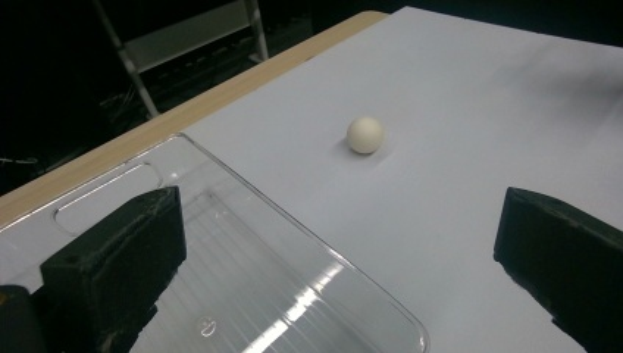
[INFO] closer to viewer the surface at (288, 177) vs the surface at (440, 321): The surface at (440, 321)
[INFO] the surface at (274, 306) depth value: 25 centimetres
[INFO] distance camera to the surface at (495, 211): 29 centimetres
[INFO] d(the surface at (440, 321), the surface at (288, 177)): 20 centimetres
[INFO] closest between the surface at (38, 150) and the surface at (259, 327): The surface at (259, 327)
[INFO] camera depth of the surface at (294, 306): 25 centimetres
